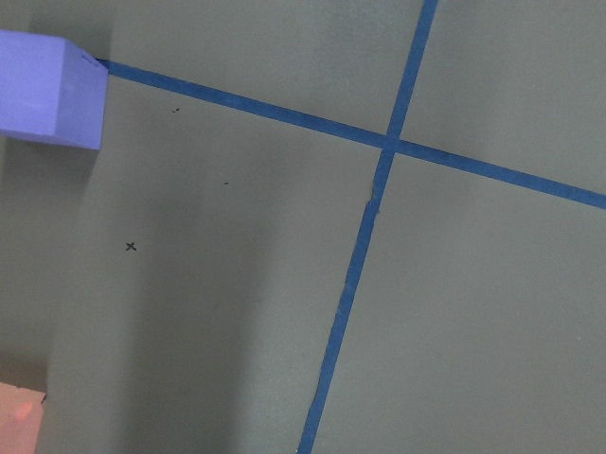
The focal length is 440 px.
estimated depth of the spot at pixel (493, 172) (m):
0.33
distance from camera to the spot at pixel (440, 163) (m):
0.33
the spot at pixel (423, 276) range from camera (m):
0.33
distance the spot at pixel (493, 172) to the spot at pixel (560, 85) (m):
0.08
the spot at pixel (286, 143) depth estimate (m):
0.32
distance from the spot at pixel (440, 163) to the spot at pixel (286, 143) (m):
0.12
